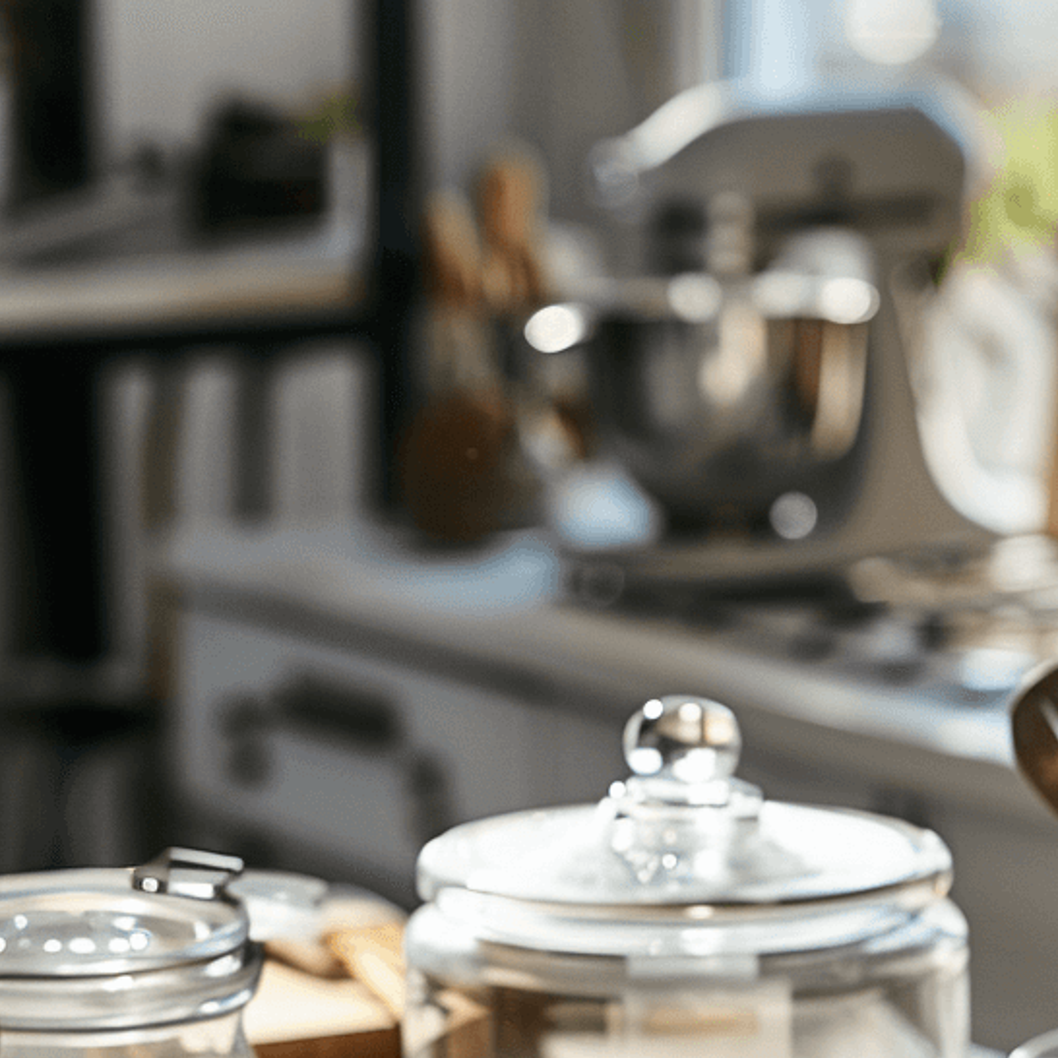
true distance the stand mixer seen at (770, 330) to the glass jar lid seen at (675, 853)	1.35m
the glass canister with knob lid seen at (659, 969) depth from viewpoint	1.45m
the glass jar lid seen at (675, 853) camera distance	1.46m
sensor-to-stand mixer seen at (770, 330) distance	2.76m
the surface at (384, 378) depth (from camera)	3.87m
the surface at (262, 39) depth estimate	3.66m
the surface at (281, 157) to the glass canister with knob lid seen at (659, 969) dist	2.38m
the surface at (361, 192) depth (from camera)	3.76m
